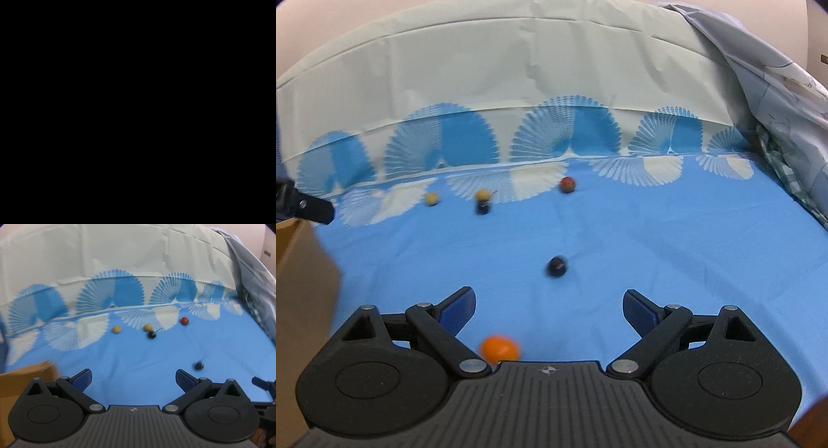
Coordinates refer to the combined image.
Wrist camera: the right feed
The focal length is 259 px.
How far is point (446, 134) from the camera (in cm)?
50.5
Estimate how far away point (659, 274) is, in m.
0.332
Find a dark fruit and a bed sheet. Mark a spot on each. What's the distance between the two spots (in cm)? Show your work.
Dark fruit: pixel (556, 266), depth ≈ 33.3 cm
Bed sheet: pixel (655, 248), depth ≈ 37.1 cm
Gap in the image plane ≈ 15.3 cm
Depth gap = 37.1 − 33.3 = 3.8 cm
Distance = √(gap in the image plane² + depth gap²) = √(15.3² + 3.8²) = 15.8 cm
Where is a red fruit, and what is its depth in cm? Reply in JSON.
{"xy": [567, 184], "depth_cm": 47.8}
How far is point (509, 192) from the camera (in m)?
0.488
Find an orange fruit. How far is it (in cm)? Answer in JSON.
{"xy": [500, 348], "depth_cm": 23.4}
